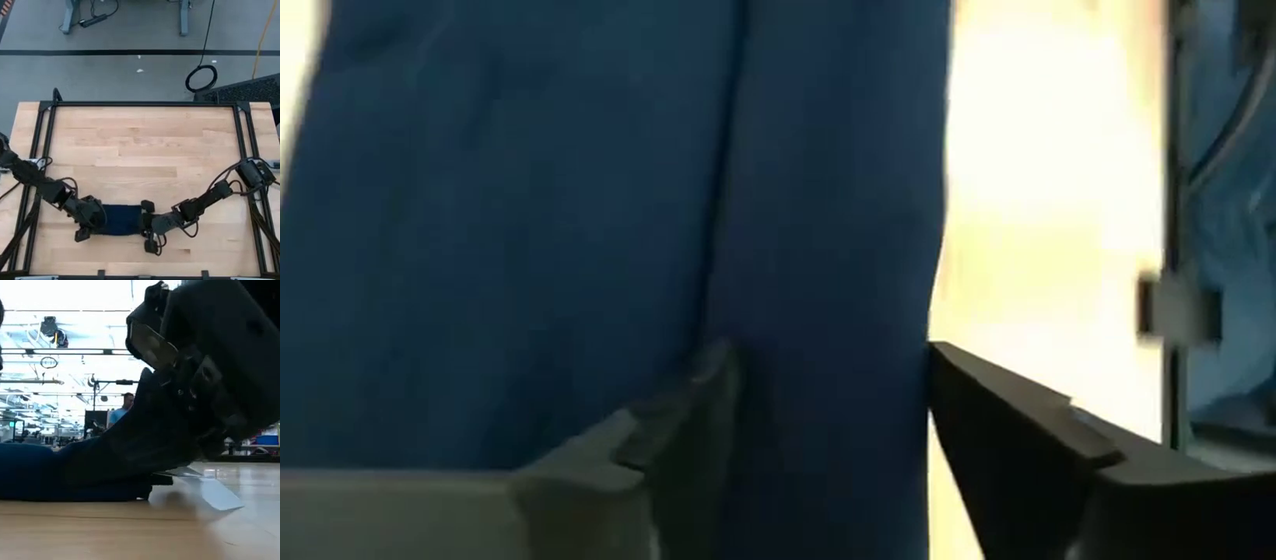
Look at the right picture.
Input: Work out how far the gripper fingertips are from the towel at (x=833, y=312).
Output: 1.4 cm
